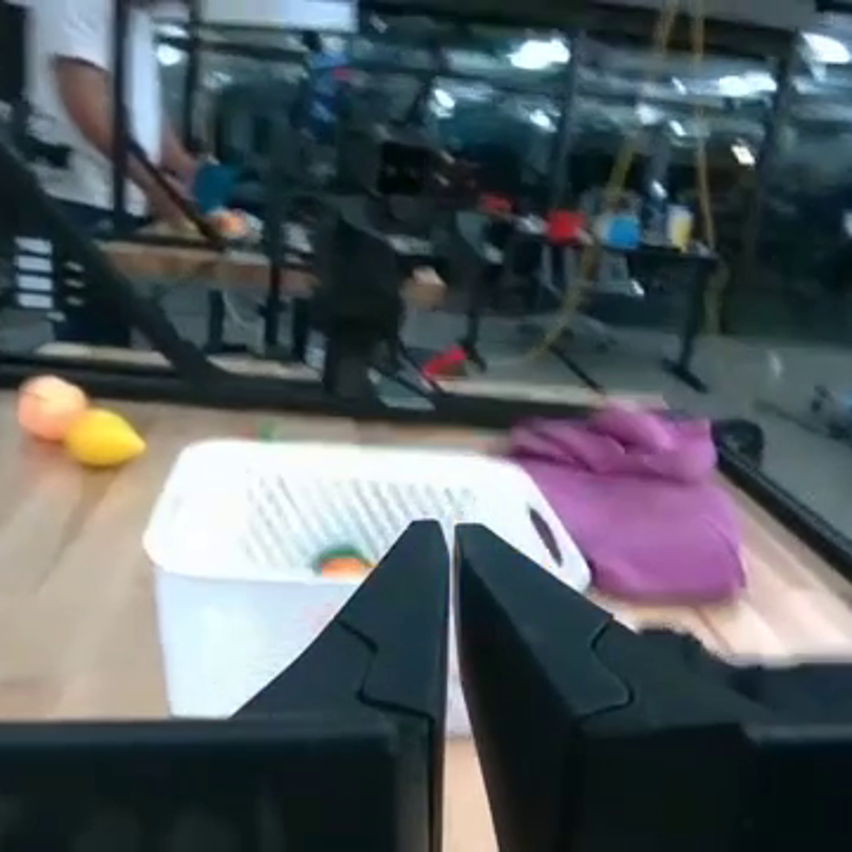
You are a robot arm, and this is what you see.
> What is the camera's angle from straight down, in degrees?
Approx. 71 deg.
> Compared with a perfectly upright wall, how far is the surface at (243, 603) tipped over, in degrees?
Approx. 11 deg.
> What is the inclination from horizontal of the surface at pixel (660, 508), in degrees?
Approx. 14 deg.
